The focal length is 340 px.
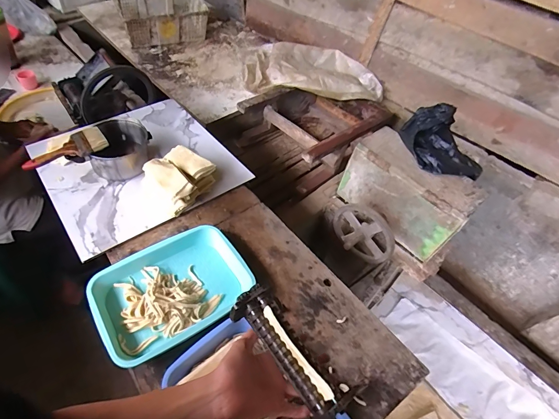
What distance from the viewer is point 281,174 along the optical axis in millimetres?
1582

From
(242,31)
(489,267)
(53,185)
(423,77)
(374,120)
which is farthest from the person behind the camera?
(242,31)

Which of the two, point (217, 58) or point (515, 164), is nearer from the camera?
point (515, 164)

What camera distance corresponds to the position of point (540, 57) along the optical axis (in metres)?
1.331

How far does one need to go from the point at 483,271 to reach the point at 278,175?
3.817 feet

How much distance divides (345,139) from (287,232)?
2.204 feet

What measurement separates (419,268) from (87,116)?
1.175 meters

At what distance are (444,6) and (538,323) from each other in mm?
1412

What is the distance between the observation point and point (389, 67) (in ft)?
5.572

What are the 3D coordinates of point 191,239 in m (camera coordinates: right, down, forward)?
(-0.208, 0.069, 0.781)

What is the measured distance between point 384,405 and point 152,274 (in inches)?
20.26

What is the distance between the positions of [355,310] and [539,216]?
1.205 m

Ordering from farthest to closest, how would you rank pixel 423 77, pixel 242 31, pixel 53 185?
pixel 242 31 > pixel 423 77 > pixel 53 185

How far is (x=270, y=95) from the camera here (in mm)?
1530

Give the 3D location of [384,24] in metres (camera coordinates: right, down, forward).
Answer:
(0.464, -0.840, 1.607)

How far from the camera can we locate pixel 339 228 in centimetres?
114.2

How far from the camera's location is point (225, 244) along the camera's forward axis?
0.795 meters

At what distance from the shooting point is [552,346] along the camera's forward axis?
62.73 inches

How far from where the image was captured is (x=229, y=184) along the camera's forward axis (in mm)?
932

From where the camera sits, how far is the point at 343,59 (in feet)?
5.856

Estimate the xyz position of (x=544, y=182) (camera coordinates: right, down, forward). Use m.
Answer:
(1.059, -0.111, 1.506)

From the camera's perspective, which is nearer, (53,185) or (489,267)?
(53,185)

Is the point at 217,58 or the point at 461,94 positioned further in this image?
the point at 217,58
